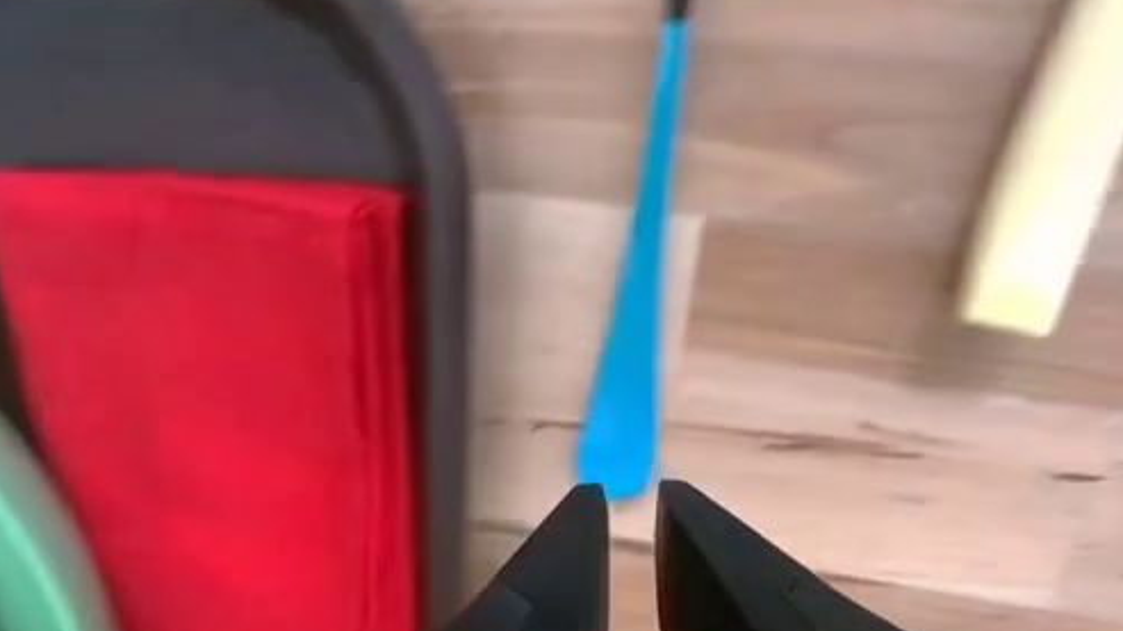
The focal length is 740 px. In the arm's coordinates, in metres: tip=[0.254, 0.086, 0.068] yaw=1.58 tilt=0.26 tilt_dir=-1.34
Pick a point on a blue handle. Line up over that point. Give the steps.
Blue handle: at (638, 315)
Going straight down, the gripper lands at: (678, 337)
Gap right in the picture ~ -0.009 m
Gap up in the picture ~ 0.006 m
Picture right, in the arm's axes = (cos(yaw), sin(yaw)) = (cos(1.58), sin(1.58)) = (-0.009, 1.000)
Picture up, in the arm's axes = (-sin(yaw), cos(yaw)) = (-1.000, -0.009)
Move = gap right * picture right + gap up * picture up = -0.009 * (-0.009, 1.000) + 0.006 * (-1.000, -0.009) = (-0.006, -0.009) m
New position = tip + move = (0.254, 0.086) + (-0.006, -0.009) = (0.248, 0.077) m
Length of the move = sqrt((-0.006)**2 + (-0.009)**2) = 0.011 m
Lined up before the move (within 0.02 m)? 0.011 < 0.02, so yes
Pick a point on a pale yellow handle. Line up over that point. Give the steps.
Pale yellow handle: at (1071, 158)
Going straight down, the gripper lands at: (678, 337)
Gap right in the picture ~ 0.073 m
Gap up in the picture ~ 0.045 m
Picture right, in the arm's axes = (cos(yaw), sin(yaw)) = (cos(1.58), sin(1.58)) = (-0.009, 1.000)
Picture up, in the arm's axes = (-sin(yaw), cos(yaw)) = (-1.000, -0.009)
Move = gap right * picture right + gap up * picture up = 0.073 * (-0.009, 1.000) + 0.045 * (-1.000, -0.009) = (-0.046, 0.073) m
New position = tip + move = (0.254, 0.086) + (-0.046, 0.073) = (0.208, 0.159) m
Length of the move = sqrt((-0.046)**2 + 0.073**2) = 0.086 m
Lined up before the move (within 0.02 m)? 0.086 >= 0.02, so no
